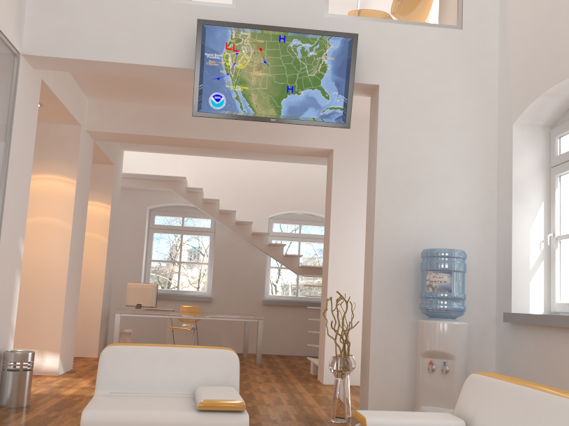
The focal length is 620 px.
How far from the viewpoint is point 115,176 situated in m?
9.93

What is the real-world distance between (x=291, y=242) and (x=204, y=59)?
887cm

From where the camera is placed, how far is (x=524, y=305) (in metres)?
5.16

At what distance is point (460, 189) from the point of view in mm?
5572

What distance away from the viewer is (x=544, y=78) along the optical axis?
487cm

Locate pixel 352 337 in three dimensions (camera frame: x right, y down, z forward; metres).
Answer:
(0.86, 1.56, 7.74)

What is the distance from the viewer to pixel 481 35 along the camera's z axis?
5.80m

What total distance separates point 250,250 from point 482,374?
853 centimetres

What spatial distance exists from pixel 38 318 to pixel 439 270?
4.76m

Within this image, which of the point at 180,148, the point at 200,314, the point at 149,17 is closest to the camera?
the point at 149,17

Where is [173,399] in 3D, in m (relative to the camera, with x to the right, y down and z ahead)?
(-0.69, 1.15, 3.81)

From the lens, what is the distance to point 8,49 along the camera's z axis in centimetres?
514

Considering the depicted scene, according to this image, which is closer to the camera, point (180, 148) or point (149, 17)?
point (149, 17)

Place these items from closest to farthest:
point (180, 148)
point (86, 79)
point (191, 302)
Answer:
point (86, 79), point (180, 148), point (191, 302)

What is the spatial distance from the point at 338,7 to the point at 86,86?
10.8ft

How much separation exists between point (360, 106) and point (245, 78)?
250cm

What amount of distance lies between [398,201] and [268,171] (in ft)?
21.8

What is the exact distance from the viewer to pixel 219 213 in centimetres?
1096

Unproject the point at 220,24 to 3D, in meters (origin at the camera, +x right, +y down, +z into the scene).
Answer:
(-0.55, -1.60, 5.30)

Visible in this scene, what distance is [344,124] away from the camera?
548 centimetres

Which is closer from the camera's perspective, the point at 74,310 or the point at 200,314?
the point at 74,310

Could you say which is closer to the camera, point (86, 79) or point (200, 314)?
point (86, 79)

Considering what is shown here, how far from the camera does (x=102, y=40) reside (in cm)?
546
